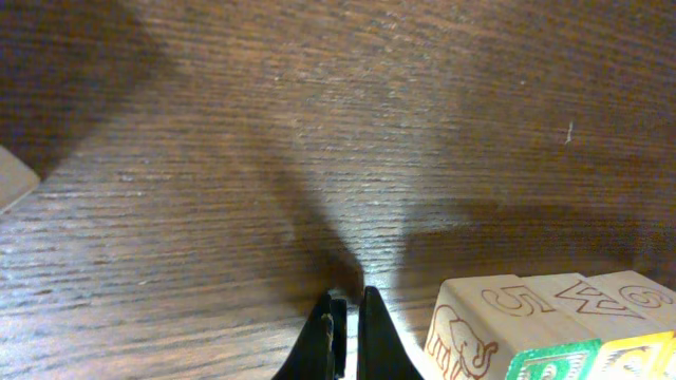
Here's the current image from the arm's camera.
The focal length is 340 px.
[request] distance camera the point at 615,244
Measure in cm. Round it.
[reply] About 13 cm from the camera.
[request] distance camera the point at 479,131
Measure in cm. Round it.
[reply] About 9 cm from the camera.
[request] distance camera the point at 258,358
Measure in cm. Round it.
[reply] About 10 cm from the camera.
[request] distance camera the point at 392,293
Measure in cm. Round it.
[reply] About 10 cm from the camera.
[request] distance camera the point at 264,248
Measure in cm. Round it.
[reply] About 9 cm from the camera.
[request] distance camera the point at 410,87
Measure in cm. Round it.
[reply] About 8 cm from the camera.
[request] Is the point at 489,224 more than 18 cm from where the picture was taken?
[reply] no
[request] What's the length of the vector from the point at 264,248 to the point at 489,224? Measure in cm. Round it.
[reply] Close to 7 cm.
